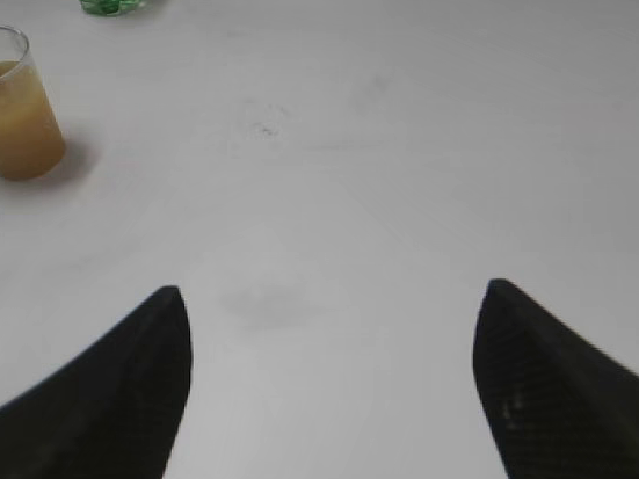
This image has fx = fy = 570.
(1) Give the pixel coordinates of the cup.
Solution: x=13, y=104
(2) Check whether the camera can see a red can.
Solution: no
(3) Less than 73 cm between the lens and the point at x=181, y=437?
Solution: yes
(4) What depth does the camera see the point at x=589, y=22 at, in cm?
Solution: 53.1 cm, roughly.
